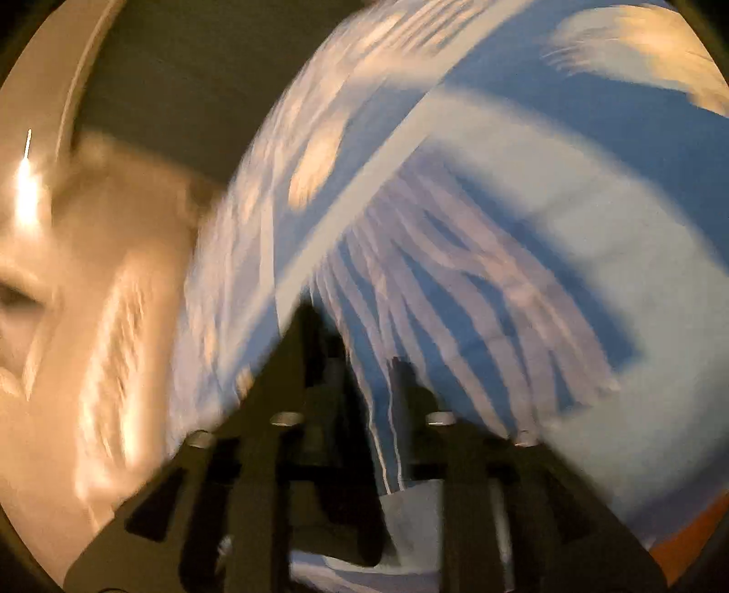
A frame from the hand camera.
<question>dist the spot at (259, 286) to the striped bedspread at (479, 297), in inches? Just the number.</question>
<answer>10.3</answer>
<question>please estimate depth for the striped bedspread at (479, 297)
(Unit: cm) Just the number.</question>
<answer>9.9</answer>
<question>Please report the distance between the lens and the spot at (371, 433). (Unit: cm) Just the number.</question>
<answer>12.1</answer>
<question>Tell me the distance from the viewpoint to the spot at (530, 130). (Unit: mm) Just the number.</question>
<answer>93</answer>
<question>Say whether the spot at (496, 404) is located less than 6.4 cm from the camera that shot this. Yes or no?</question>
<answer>No.</answer>
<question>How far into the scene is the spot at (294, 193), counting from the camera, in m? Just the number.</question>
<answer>0.305</answer>
